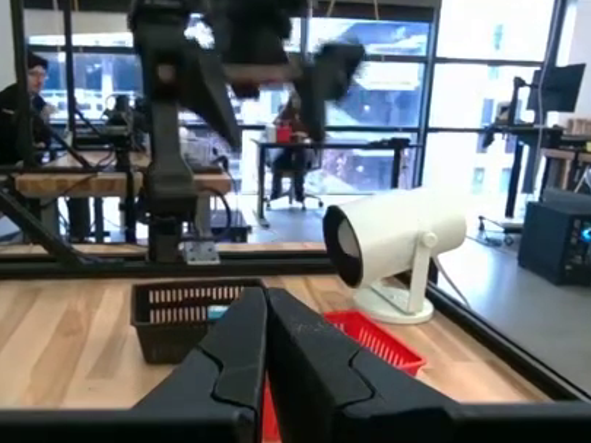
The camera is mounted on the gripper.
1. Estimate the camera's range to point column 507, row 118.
I'd say 3.874 metres.
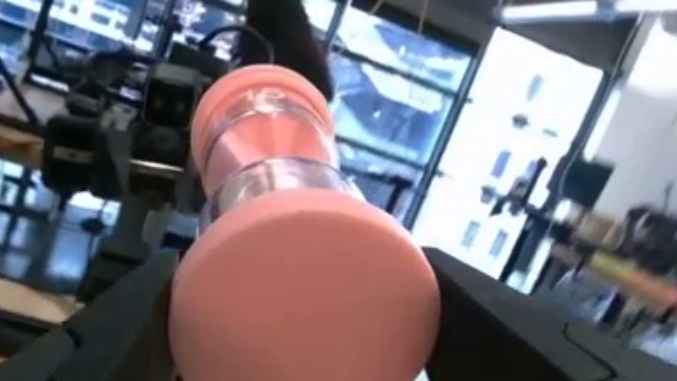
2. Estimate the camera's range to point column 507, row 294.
I'd say 0.090 metres.
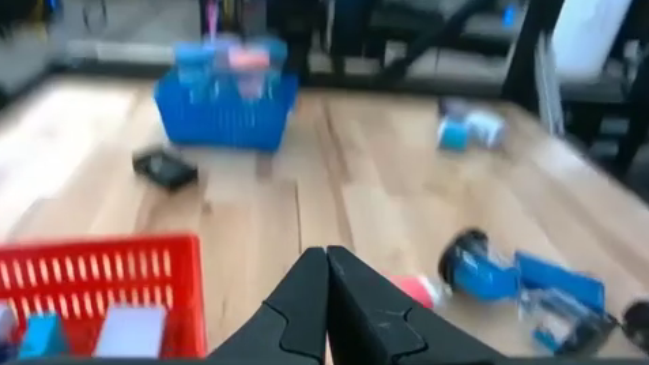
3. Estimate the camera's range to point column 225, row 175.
I'd say 0.440 metres.
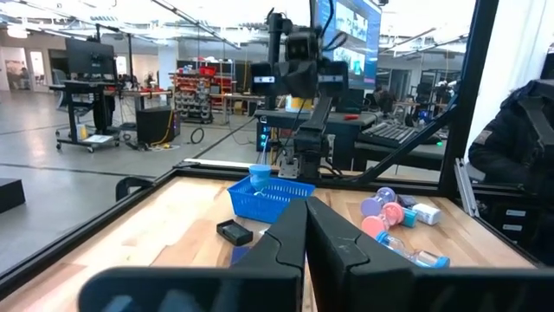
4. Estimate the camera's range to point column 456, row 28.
I'd say 4.413 metres.
